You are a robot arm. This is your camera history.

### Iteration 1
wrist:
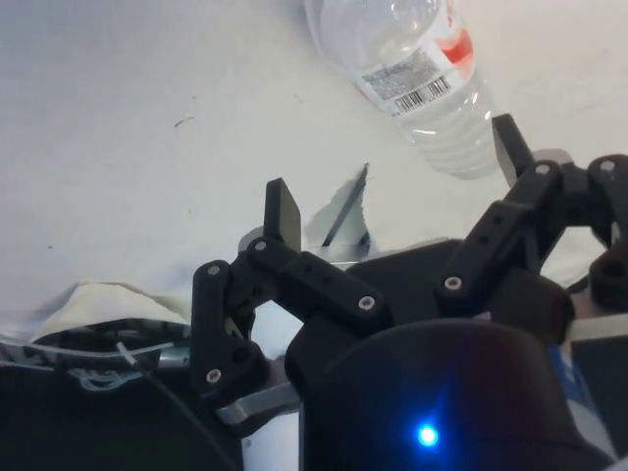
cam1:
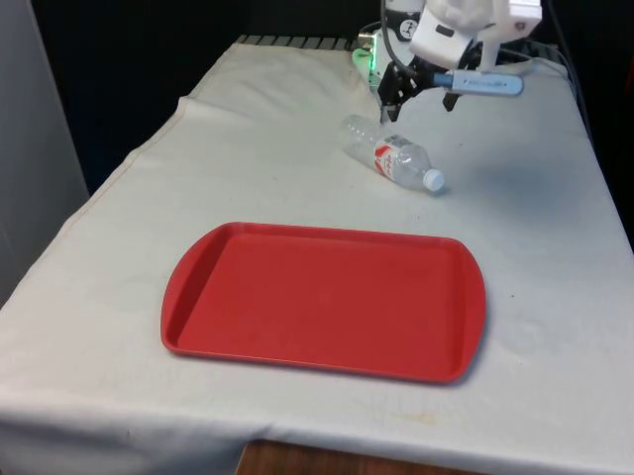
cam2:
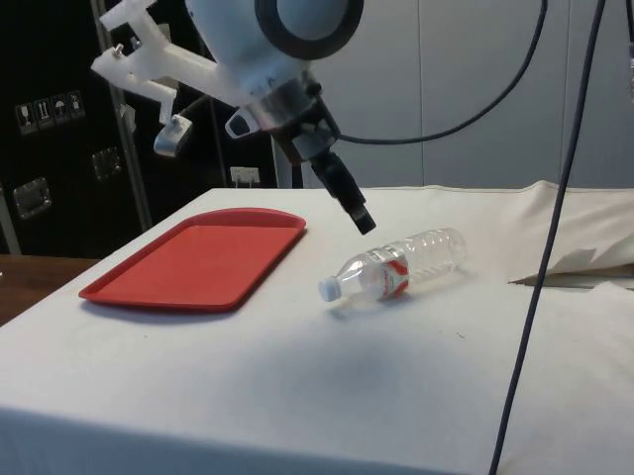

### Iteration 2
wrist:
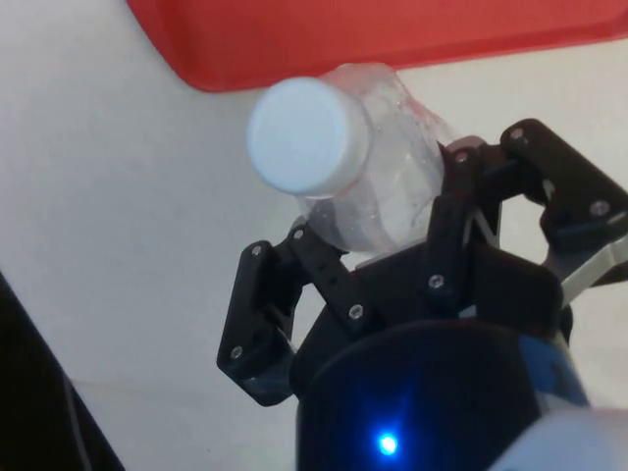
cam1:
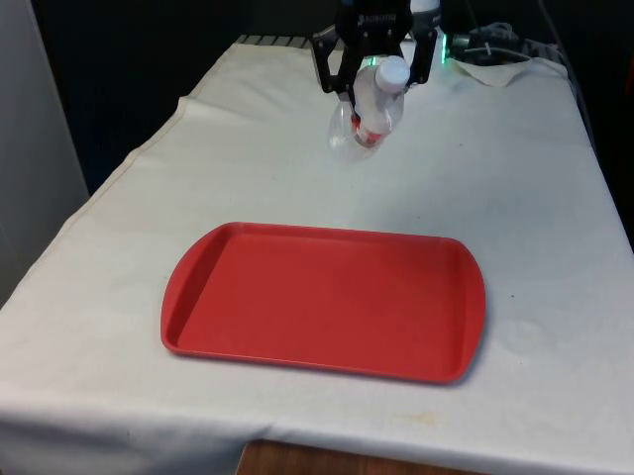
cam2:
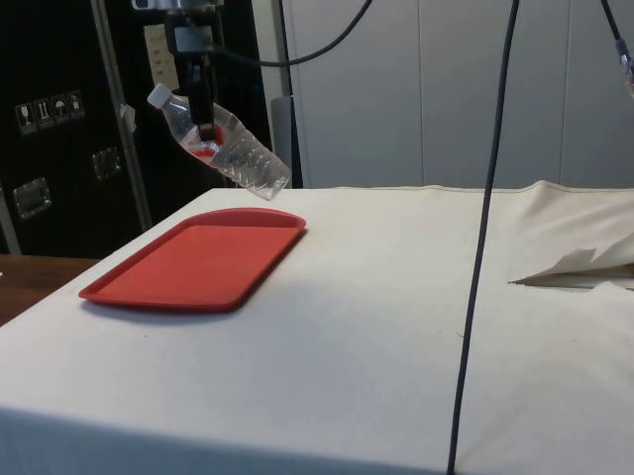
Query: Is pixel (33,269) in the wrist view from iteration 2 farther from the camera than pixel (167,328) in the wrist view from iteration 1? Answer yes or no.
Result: No.
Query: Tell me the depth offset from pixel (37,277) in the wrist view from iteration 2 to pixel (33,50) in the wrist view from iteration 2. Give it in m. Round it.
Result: -0.14 m.
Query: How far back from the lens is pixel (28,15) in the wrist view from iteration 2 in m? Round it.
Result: 0.43 m.
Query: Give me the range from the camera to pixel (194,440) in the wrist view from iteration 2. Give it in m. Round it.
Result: 0.77 m.
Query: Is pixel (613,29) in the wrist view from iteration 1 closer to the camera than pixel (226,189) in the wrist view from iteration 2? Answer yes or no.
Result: Yes.
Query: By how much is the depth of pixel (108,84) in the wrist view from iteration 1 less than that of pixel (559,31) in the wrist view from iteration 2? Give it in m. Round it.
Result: 0.08 m.
